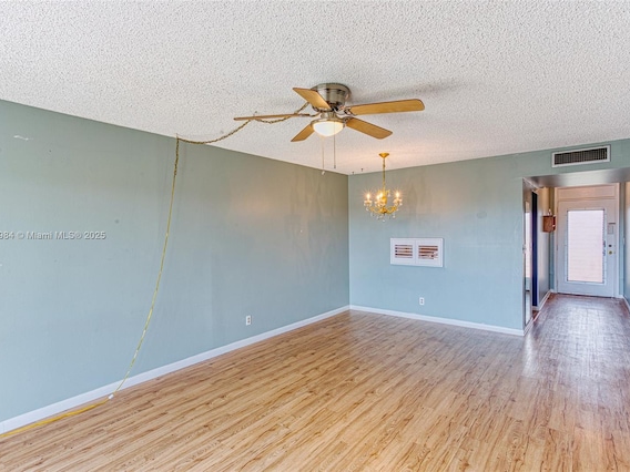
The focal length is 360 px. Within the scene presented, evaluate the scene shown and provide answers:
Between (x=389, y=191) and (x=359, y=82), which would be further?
(x=389, y=191)

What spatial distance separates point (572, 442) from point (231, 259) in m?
3.67

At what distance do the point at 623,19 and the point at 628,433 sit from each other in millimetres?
2740

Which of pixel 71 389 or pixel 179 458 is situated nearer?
pixel 179 458

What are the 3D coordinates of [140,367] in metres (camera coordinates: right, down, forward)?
(-1.75, 1.32, 3.60)

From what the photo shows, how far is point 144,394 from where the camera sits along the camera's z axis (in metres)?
3.33

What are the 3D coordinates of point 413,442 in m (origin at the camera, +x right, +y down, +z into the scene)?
(0.70, 1.47, 2.53)

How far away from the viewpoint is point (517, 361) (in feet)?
13.1

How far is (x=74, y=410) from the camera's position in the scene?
10.0 ft

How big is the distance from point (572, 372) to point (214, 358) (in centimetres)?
388

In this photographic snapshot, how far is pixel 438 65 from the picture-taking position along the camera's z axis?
7.39ft

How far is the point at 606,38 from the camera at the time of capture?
1.91 m

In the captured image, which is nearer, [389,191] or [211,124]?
[211,124]

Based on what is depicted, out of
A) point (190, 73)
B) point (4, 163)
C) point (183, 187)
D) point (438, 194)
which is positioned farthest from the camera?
point (438, 194)

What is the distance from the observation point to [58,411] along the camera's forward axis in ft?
9.92

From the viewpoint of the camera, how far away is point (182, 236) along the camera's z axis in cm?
397

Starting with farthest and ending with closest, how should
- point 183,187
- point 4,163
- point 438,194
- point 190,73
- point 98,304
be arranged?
point 438,194 > point 183,187 > point 98,304 > point 4,163 > point 190,73

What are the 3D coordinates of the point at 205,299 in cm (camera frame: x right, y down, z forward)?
(-128, 75, 420)

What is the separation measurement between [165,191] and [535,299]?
6.44 meters

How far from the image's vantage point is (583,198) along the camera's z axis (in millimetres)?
7647

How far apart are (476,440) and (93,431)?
2841 mm

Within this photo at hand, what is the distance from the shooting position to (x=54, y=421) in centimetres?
290

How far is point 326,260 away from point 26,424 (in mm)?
4209
